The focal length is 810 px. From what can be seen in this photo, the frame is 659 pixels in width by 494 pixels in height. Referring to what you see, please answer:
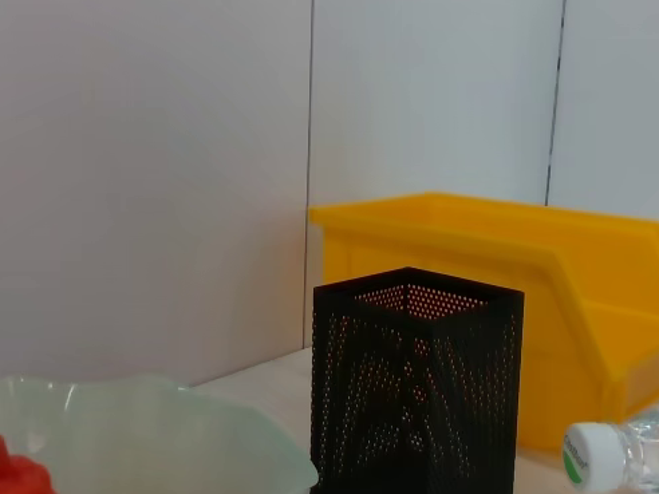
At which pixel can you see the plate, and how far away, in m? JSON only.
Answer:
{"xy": [180, 425], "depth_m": 0.385}

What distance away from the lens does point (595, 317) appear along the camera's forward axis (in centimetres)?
54.1

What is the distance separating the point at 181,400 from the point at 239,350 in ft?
0.60

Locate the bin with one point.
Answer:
[580, 299]

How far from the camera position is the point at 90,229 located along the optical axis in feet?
1.52

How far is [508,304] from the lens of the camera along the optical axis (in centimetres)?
36.4

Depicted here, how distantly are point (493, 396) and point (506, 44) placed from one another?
1.660 feet

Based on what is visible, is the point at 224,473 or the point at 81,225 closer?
the point at 224,473

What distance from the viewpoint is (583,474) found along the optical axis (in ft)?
1.21

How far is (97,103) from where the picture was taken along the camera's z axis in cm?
45.4

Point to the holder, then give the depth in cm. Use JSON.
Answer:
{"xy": [418, 413], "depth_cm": 34.0}

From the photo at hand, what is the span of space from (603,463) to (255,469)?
153 mm

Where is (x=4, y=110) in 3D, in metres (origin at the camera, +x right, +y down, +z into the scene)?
(-0.164, -0.069, 0.415)

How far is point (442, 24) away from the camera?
701mm

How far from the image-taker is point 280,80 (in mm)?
561

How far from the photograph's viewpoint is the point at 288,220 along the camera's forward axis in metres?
0.59

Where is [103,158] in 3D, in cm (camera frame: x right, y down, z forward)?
(-12.8, -5.0, 46.3)

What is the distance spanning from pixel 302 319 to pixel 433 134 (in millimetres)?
214

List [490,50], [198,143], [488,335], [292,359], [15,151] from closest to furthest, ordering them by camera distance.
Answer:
[488,335], [15,151], [198,143], [292,359], [490,50]

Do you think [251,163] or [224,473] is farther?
[251,163]
